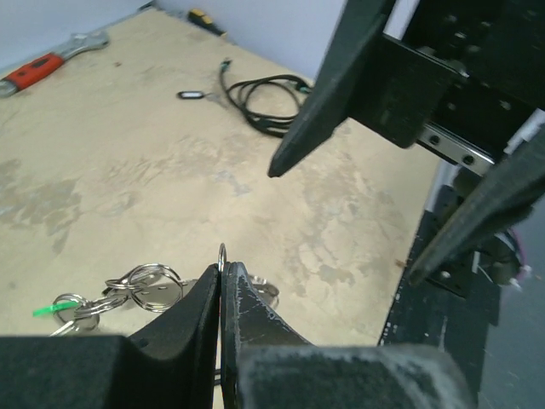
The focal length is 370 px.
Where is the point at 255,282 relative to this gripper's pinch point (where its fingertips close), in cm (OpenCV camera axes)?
(-0.2, 6.7, 28.9)

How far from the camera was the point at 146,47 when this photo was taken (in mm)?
716

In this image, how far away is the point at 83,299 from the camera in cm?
37.5

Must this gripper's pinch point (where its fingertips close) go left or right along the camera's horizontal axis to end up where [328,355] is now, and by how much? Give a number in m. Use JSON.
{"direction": "right", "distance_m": 0.024}

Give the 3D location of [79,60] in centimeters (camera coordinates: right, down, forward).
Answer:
(-35.3, -26.5, 64.5)

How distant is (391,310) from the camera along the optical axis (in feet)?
1.493

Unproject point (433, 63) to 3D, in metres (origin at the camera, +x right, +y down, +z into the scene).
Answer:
(0.075, -0.066, 0.177)

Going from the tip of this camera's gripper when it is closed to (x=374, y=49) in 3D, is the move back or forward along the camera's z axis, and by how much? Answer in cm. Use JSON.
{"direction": "forward", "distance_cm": 3.3}

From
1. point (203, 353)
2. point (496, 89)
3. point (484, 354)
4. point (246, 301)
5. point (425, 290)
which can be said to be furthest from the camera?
point (425, 290)

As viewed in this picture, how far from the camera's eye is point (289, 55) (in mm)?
812

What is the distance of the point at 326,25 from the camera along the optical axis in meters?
0.736

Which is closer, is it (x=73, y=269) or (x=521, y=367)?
(x=73, y=269)

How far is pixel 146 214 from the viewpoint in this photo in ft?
1.522

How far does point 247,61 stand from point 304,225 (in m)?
0.419

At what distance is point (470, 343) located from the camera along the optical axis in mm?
442

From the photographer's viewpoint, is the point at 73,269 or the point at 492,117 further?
the point at 73,269

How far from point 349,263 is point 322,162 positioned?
7.45 inches

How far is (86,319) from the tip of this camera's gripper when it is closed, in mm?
286

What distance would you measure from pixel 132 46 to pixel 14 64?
21.2 cm

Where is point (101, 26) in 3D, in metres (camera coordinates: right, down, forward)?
(-0.366, -0.380, 0.757)

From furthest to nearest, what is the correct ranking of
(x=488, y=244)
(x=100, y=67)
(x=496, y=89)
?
(x=100, y=67), (x=488, y=244), (x=496, y=89)

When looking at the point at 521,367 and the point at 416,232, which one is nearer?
the point at 521,367

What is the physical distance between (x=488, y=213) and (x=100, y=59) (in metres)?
0.709

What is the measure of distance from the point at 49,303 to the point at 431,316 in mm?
438

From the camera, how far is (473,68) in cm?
17.3

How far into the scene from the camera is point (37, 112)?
53.8cm

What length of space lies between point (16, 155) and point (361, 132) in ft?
1.824
